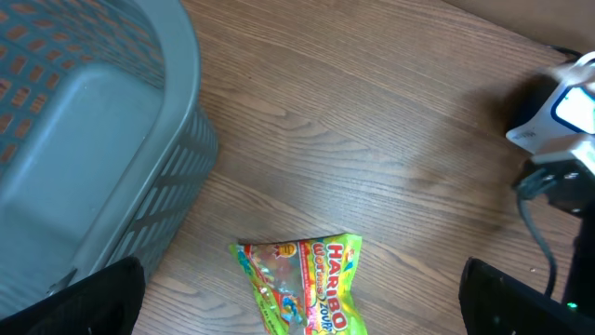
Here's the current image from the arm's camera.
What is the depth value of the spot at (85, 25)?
about 30.6cm
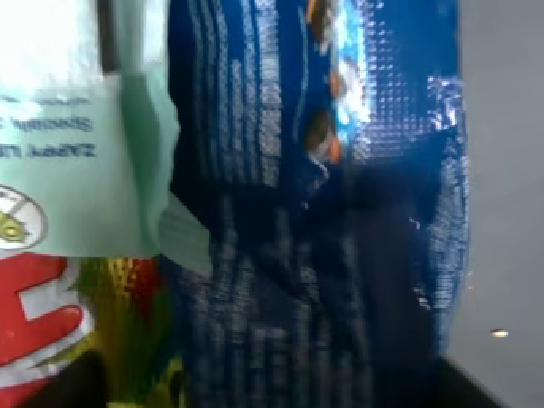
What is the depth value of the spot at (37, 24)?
about 7.7cm
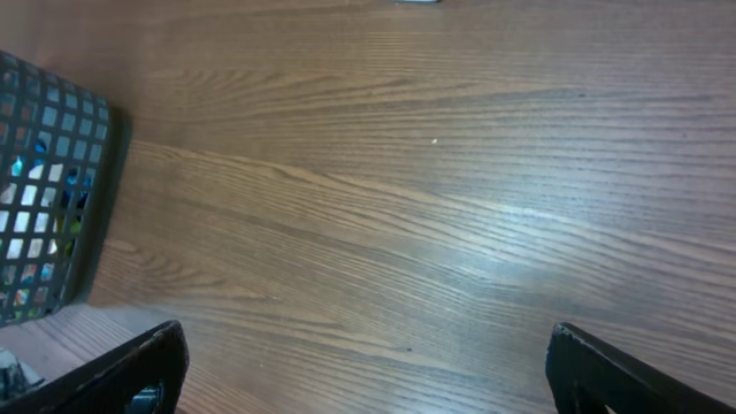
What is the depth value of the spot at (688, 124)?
about 30.8cm
